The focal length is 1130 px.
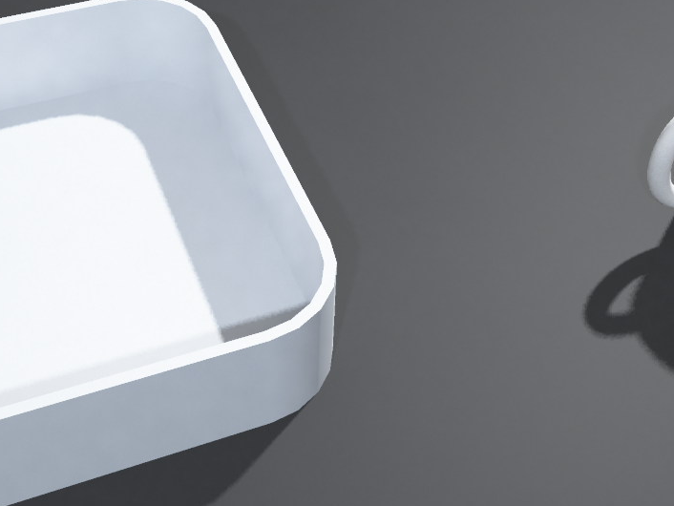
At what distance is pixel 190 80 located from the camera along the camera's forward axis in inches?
22.99

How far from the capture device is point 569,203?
21.43 inches

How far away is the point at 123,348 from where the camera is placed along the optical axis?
1.555 feet

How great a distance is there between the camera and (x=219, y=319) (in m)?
0.486

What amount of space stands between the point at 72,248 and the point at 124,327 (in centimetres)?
5.4

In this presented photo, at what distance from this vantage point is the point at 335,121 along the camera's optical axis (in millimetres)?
579

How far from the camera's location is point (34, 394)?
45.7cm

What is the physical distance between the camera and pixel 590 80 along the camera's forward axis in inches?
23.93

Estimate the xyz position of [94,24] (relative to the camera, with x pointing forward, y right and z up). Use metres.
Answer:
(0.557, -0.120, 0.113)

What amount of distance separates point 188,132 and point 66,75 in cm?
7.0

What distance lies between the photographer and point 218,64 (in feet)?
1.764

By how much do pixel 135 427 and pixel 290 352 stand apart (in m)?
0.064

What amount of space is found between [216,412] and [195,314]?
2.54 inches

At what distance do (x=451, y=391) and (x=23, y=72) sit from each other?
0.879 feet

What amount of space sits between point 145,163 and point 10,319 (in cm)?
10.9

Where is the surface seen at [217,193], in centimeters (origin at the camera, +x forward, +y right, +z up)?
(53.7, -5.7, 2.8)

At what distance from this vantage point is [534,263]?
51.8 centimetres

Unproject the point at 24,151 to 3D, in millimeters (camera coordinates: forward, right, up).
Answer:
(553, -153, 50)
